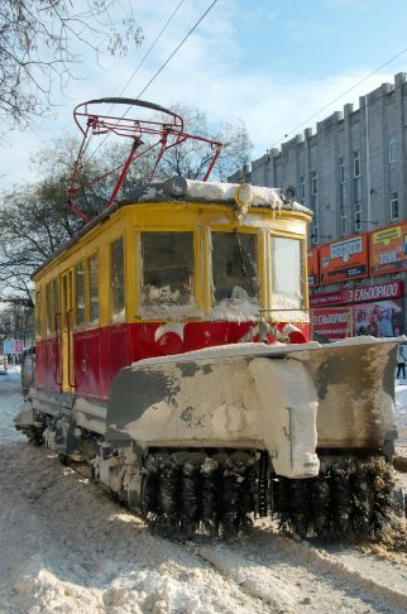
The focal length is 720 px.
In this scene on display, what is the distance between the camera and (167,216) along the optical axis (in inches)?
237

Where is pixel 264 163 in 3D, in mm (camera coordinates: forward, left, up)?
(46042, -3884, 9090)

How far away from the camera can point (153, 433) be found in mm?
5513

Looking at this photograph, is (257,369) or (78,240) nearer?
(257,369)

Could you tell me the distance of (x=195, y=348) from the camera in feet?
19.7

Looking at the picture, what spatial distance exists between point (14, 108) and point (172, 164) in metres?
21.0

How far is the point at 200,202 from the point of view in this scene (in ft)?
19.8

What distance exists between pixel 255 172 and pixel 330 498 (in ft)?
140

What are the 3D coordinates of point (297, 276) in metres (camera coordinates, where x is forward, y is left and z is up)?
(6.64, -0.86, 0.28)

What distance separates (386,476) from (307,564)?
0.95 m

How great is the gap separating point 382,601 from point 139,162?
23174mm

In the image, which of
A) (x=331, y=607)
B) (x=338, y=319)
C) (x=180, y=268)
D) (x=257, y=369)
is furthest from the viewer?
(x=338, y=319)

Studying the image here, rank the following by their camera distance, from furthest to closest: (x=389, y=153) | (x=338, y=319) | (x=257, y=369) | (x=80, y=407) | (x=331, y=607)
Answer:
1. (x=389, y=153)
2. (x=338, y=319)
3. (x=80, y=407)
4. (x=257, y=369)
5. (x=331, y=607)

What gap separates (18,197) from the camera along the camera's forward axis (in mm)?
29579

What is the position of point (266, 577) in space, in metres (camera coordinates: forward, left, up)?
(4.74, -0.41, -1.79)

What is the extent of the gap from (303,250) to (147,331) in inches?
70.4

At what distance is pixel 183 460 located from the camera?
5522 mm

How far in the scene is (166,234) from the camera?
19.8 ft

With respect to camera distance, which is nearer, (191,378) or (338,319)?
(191,378)

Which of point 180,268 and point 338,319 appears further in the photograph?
point 338,319

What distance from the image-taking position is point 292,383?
500cm

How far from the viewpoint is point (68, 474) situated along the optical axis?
9.16 meters

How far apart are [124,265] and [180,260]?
1.54ft
